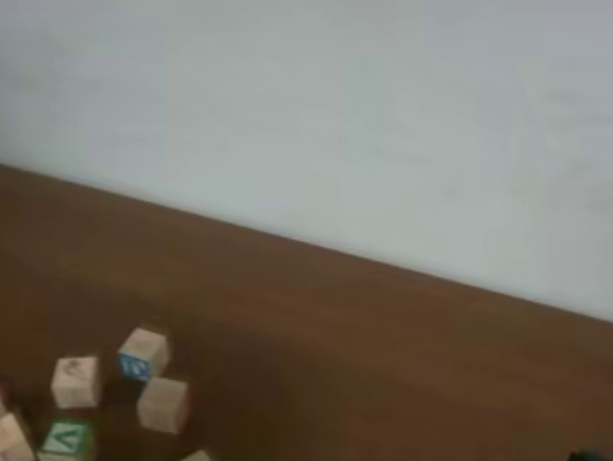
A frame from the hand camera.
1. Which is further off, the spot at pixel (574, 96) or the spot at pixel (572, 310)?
It would be the spot at pixel (572, 310).
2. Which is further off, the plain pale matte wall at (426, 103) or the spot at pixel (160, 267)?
It would be the spot at pixel (160, 267).
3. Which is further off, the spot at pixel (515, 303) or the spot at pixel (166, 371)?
It would be the spot at pixel (515, 303).
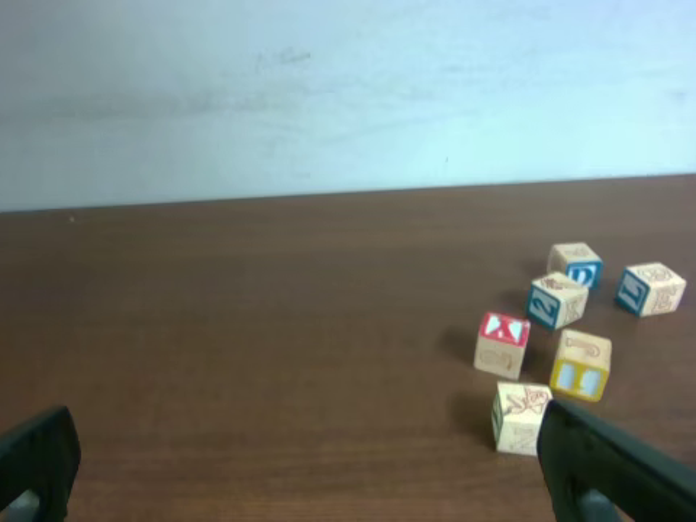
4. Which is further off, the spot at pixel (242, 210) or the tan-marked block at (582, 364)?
It would be the spot at pixel (242, 210).
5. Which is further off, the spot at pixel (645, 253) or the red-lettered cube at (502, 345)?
It would be the spot at pixel (645, 253).
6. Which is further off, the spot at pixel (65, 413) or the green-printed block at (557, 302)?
It would be the green-printed block at (557, 302).
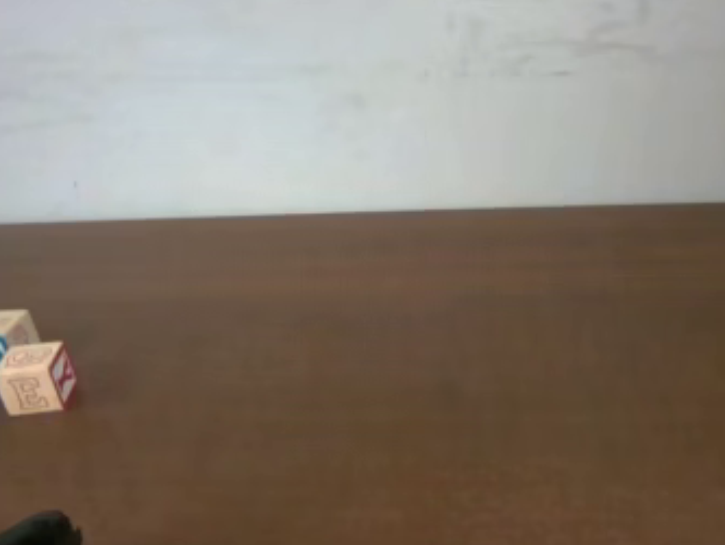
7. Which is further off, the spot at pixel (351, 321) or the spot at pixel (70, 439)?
It would be the spot at pixel (351, 321).
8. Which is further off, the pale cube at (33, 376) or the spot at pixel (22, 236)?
It would be the spot at pixel (22, 236).
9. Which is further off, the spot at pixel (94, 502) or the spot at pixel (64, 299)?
It would be the spot at pixel (64, 299).
